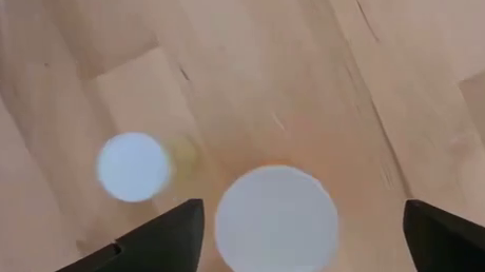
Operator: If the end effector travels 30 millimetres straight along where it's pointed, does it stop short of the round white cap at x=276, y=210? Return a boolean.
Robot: false
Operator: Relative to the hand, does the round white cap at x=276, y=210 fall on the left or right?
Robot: left
